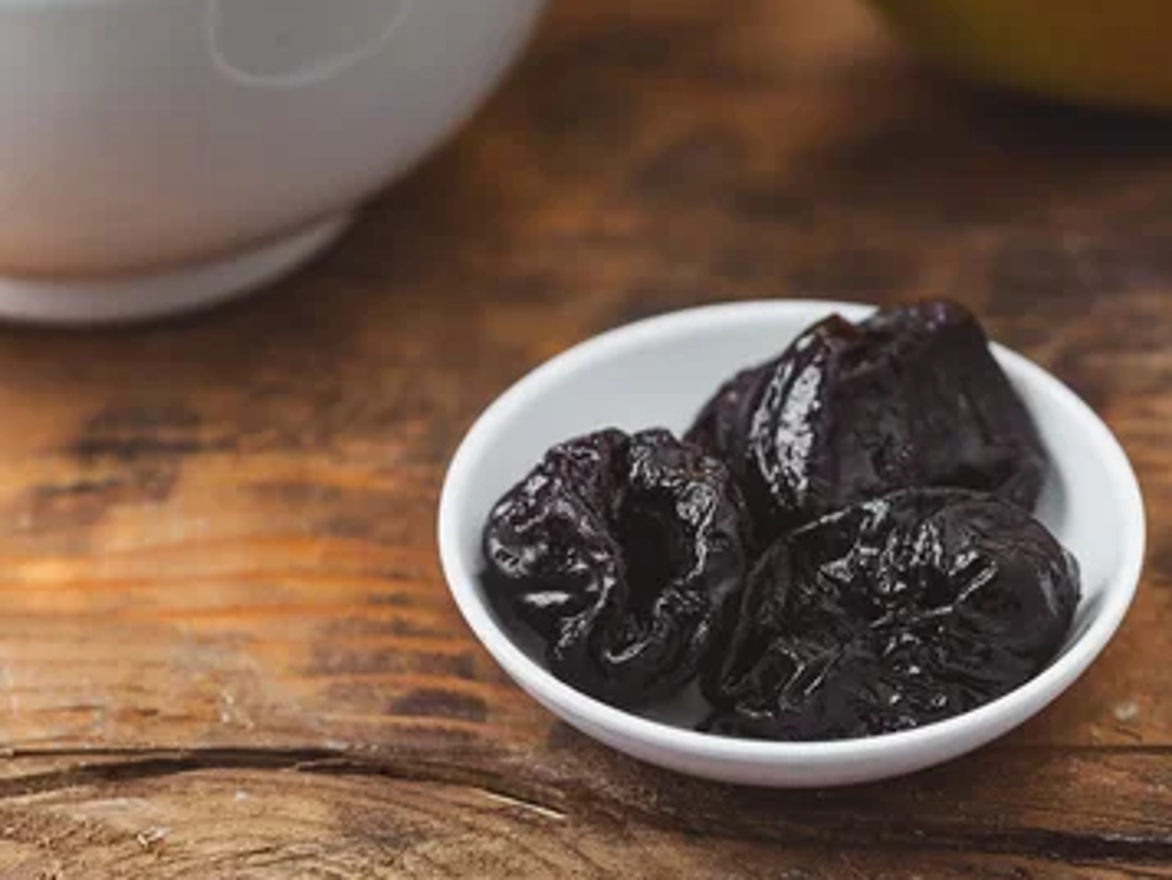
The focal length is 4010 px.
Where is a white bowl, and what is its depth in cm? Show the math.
Location: (671, 398)
Edge pixels: (448, 477), (1130, 595)
Span in the image = √((1130 - 448)² + (595 - 477)²) = 692 px
True span ≈ 7.7 cm
Depth = focal length · true span / span in the image = 4010 · 7.7 / 692 = 44.6 cm
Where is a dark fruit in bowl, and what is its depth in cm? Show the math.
Location: (894, 618)
Edge pixels: (707, 687), (1068, 553)
Span in the image = √((1068 - 707)² + (687 - 553)²) = 385 px
True span ≈ 4.0 cm
Depth = focal length · true span / span in the image = 4010 · 4.0 / 385 = 41.7 cm
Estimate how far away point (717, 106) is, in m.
0.526
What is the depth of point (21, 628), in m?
0.444
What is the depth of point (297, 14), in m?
0.447
